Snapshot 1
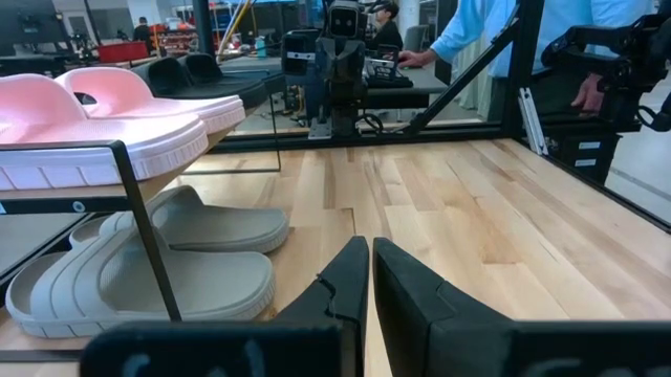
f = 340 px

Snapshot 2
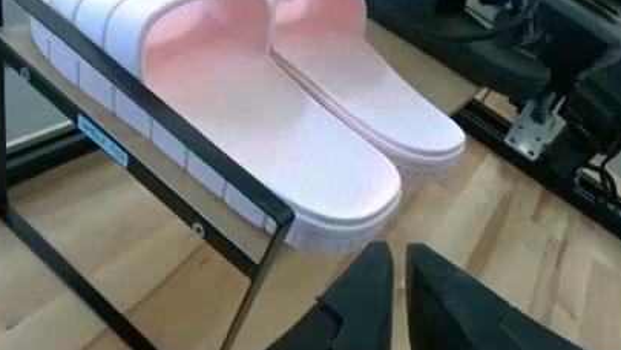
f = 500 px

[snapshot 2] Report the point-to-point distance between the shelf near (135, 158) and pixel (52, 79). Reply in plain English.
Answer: The direct distance between the shelf near (135, 158) and pixel (52, 79) works out to 6.5 cm.
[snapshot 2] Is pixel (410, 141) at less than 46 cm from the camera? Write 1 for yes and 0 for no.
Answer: 1
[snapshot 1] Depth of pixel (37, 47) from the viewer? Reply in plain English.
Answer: The distance from the camera to pixel (37, 47) is 339.8 cm.
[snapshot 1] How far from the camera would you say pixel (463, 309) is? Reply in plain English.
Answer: Relative to the camera, pixel (463, 309) sits at a depth of 6.1 cm.
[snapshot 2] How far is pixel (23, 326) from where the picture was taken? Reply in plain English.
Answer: The estimated depth of pixel (23, 326) from the camera is 32.7 cm.
